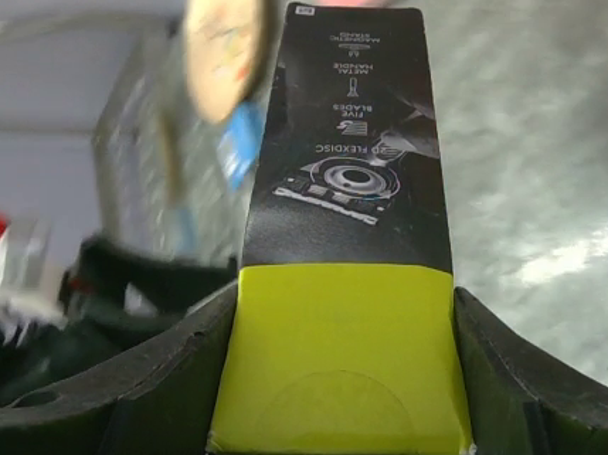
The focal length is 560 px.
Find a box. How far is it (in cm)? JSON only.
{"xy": [343, 403], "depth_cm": 10.9}
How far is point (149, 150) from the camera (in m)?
0.916
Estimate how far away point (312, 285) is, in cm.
12.6
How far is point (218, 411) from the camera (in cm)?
10.9
